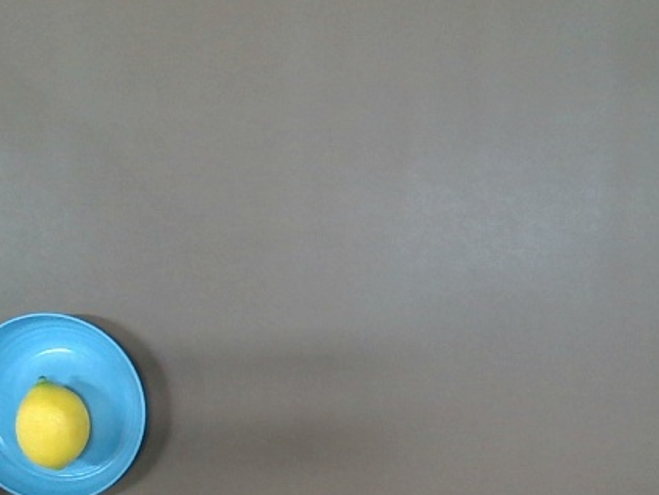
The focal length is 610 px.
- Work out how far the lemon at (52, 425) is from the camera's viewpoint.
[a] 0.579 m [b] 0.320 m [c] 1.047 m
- [a]
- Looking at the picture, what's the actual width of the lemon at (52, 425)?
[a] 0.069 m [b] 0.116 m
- [a]
